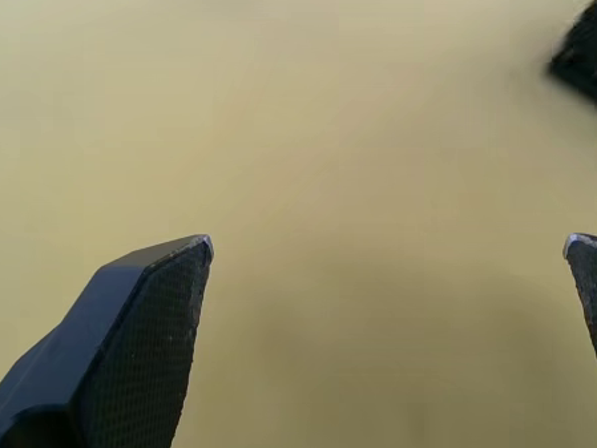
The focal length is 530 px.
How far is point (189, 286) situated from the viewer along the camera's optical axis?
9.3 cm

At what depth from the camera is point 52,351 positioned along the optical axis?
6.4 centimetres

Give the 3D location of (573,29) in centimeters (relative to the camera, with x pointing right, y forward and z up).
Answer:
(12.5, 22.6, 8.8)

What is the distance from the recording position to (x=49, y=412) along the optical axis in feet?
0.189

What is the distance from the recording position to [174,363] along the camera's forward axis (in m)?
0.086

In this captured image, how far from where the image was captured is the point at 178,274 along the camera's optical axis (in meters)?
0.087

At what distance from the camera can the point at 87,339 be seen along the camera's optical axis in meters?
0.065

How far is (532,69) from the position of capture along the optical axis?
0.243 meters

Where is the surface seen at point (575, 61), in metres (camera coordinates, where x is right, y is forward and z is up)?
(0.126, 0.227, 0.074)

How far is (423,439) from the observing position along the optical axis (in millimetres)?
122

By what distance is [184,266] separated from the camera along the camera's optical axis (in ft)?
0.296

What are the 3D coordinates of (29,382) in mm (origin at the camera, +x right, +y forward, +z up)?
(-30, 61, -18)
